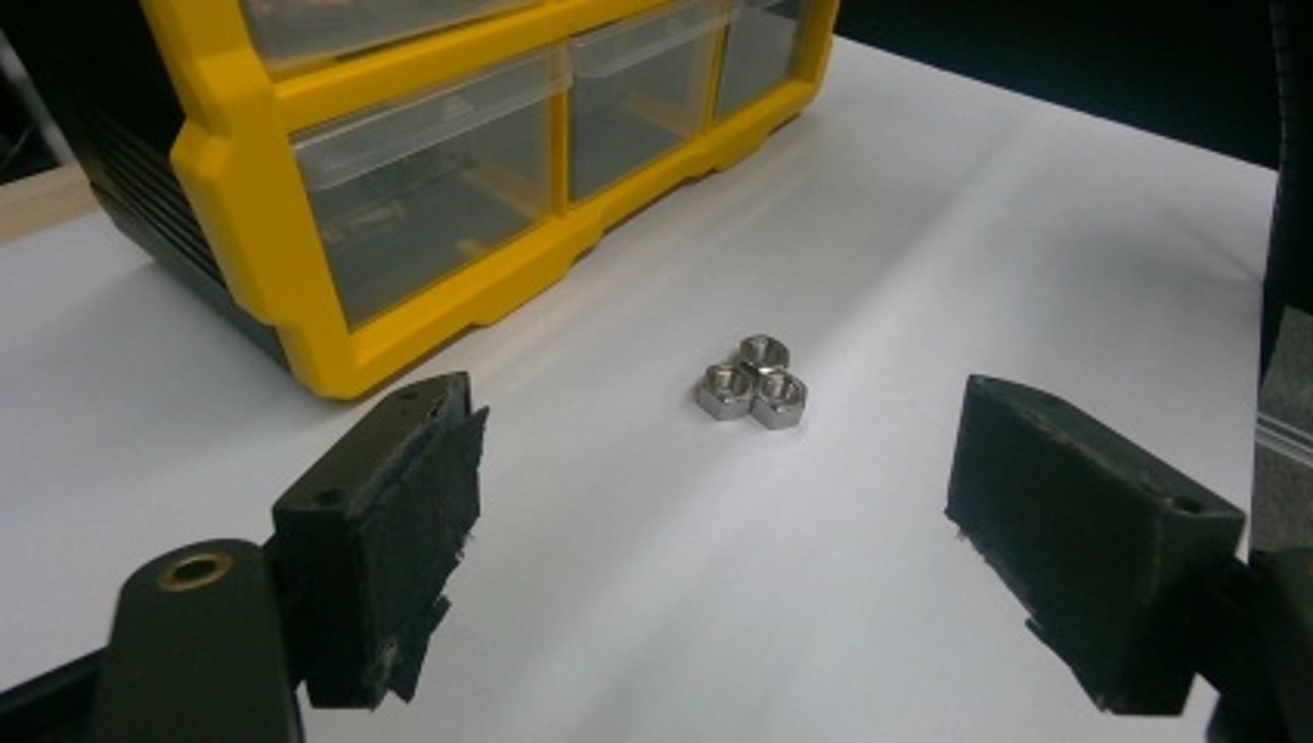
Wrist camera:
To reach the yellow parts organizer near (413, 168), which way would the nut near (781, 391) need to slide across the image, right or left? left
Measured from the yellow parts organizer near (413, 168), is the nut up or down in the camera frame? down
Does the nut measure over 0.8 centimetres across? Yes.
